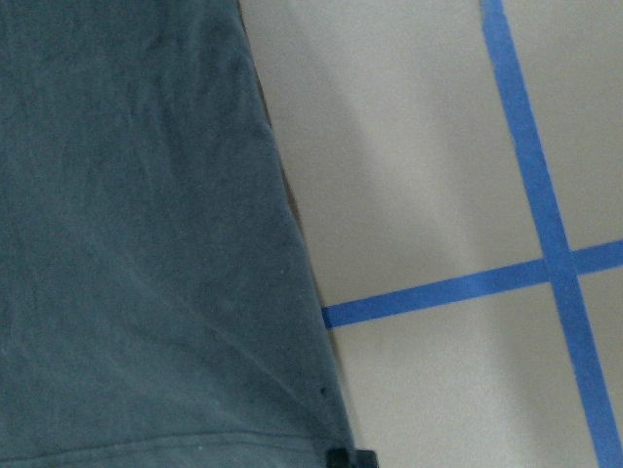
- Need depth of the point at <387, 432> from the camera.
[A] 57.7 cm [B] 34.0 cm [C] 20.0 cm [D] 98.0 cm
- [C]
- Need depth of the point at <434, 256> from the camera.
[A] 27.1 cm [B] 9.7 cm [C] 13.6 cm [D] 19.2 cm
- [D]
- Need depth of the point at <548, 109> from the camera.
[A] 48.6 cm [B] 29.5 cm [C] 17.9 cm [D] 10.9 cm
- [C]
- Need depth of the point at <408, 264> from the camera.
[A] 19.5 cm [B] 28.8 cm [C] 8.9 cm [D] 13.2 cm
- [A]
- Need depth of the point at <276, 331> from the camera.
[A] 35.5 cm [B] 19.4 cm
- [B]
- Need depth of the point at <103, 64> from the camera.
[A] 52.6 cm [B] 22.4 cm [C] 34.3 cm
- [B]
